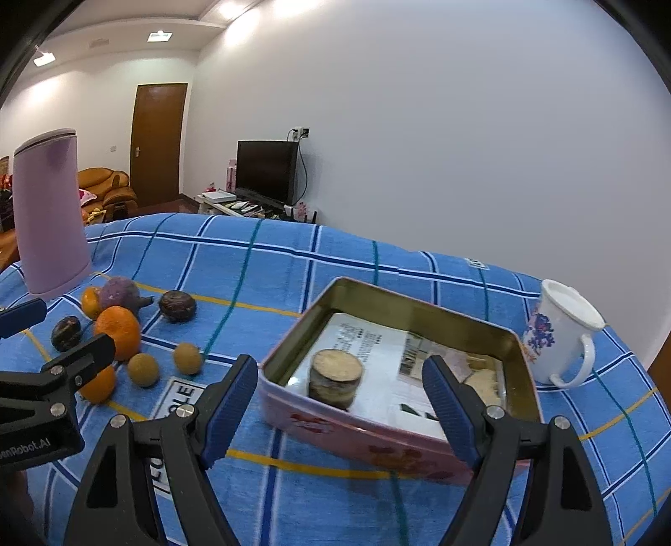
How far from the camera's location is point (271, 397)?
138mm

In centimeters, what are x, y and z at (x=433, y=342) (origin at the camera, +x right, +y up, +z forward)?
(10.1, -5.7, 25.9)

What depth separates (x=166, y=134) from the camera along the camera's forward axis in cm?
289.4

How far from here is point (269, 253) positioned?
303mm

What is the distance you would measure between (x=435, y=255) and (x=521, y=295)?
0.484ft

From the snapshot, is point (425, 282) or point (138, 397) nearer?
point (138, 397)

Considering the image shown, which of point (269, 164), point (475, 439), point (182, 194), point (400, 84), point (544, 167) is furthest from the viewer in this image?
point (182, 194)

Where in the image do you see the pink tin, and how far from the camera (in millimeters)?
[377,437], 125 millimeters

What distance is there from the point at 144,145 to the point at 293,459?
4612 mm

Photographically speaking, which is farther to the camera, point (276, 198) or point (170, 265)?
point (276, 198)

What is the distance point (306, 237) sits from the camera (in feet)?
1.04

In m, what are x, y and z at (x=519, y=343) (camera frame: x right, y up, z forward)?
(0.176, -0.052, 0.202)

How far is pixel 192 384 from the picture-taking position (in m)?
0.17

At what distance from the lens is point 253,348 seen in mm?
218

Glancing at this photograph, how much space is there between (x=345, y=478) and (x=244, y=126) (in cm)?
267.9

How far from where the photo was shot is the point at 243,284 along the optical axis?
0.28 metres

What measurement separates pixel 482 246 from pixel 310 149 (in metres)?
1.26

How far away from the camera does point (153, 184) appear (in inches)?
123.19
